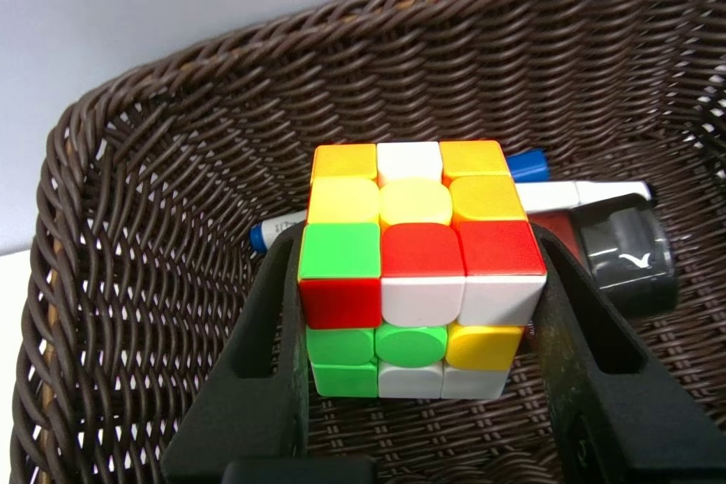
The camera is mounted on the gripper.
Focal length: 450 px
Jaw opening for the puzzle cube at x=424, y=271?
roughly 2.2 inches
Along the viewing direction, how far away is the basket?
roughly 8.0 inches
